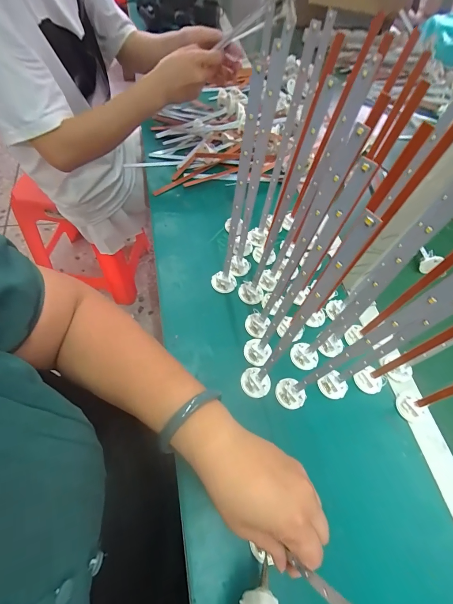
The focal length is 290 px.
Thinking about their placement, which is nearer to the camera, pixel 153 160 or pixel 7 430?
pixel 7 430

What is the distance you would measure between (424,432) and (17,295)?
1.553 ft

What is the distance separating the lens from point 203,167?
58.8 centimetres

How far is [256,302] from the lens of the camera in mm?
444

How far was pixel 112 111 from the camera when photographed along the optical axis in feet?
1.504

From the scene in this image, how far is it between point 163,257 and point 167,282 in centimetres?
5.1

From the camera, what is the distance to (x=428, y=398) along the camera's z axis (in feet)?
1.153

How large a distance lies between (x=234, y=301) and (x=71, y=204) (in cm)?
56.4

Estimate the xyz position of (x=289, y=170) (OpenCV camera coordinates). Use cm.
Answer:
(8.6, -17.8, 39.0)

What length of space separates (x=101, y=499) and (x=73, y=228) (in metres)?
1.294

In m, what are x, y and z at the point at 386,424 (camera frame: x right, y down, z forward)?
(0.208, 0.160, 0.375)

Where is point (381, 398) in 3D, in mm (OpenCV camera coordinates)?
(209, 131, 389)

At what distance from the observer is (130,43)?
1.934 ft

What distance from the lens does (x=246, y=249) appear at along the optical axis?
1.596 ft

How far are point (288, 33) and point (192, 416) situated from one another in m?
0.341

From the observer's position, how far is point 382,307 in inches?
13.96

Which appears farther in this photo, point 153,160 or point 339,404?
point 153,160

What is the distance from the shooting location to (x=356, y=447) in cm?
36.1

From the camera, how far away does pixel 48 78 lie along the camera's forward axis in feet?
1.453

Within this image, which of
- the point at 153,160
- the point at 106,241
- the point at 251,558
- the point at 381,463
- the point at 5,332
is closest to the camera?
the point at 5,332

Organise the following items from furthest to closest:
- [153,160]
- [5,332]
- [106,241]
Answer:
[106,241] → [153,160] → [5,332]

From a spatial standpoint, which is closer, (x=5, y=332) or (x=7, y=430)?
(x=7, y=430)

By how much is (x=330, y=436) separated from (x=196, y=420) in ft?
0.689
